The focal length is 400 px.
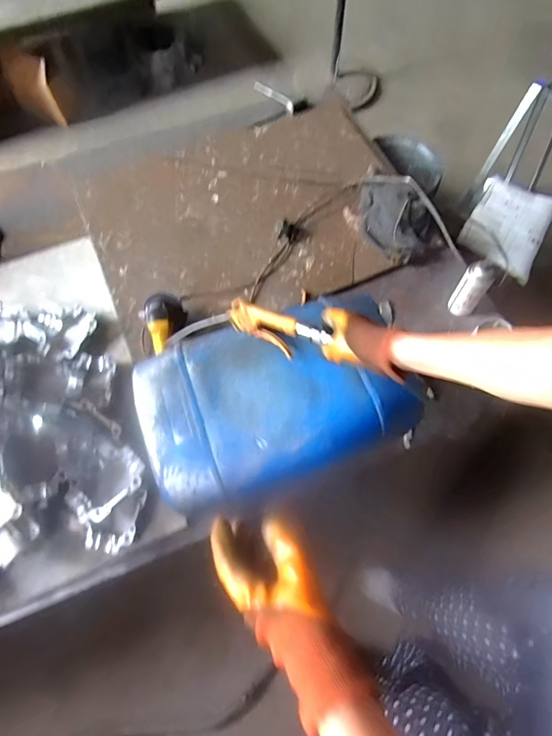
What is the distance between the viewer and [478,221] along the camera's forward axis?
122.9cm

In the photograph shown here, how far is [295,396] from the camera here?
0.636 m

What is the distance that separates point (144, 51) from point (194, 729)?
2.412 metres

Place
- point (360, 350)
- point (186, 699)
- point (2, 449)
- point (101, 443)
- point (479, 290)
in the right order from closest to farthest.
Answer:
point (360, 350) < point (2, 449) < point (101, 443) < point (479, 290) < point (186, 699)

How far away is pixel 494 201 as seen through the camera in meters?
1.261

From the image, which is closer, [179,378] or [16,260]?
[179,378]

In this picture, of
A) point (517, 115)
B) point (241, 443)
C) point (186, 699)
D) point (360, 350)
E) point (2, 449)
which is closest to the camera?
point (360, 350)

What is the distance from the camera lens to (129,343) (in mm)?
917

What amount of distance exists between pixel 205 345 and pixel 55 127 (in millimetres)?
1862

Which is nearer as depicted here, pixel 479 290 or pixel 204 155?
pixel 479 290

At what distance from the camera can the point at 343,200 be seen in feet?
3.525

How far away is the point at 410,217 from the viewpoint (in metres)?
0.991

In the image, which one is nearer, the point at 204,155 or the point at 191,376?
the point at 191,376

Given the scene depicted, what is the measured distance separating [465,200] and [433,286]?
2.093 ft

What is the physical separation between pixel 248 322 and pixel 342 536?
0.941 meters

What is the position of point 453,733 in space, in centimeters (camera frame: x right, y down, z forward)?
(22.5, 46.3, 49.0)

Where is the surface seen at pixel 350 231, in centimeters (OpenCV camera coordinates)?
(19.3, -35.3, 104.0)

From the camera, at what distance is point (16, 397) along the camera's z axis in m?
0.718

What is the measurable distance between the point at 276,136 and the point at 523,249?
0.791 m

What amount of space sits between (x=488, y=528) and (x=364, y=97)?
6.043 feet

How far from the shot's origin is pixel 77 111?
1833mm

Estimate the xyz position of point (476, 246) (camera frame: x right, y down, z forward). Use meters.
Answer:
(0.599, -0.361, 1.191)

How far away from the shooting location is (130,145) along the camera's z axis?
112.7 centimetres
